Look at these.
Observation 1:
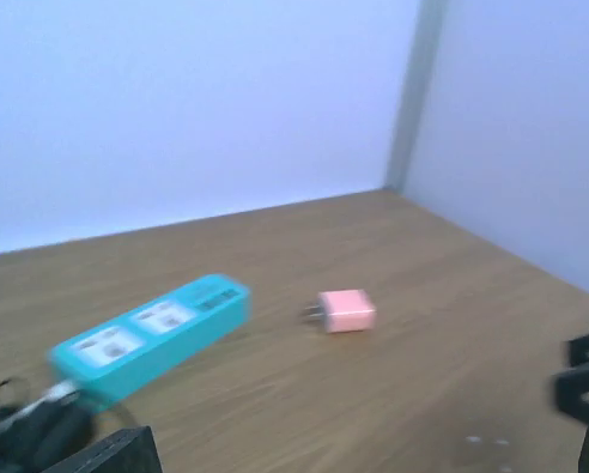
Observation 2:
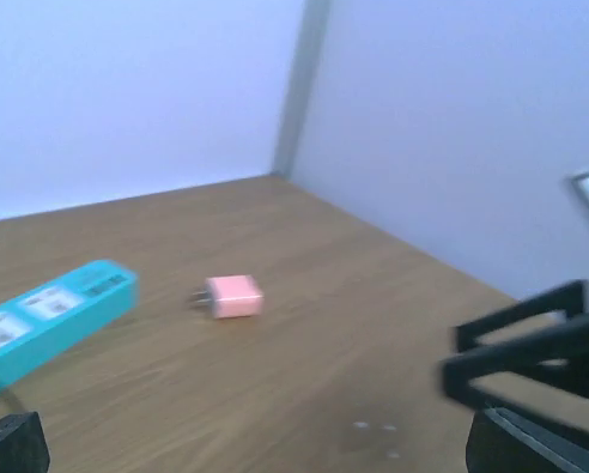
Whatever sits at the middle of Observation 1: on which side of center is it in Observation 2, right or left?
Left.
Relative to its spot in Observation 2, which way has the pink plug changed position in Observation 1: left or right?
Right.
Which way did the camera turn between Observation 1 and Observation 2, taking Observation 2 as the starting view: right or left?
Left.
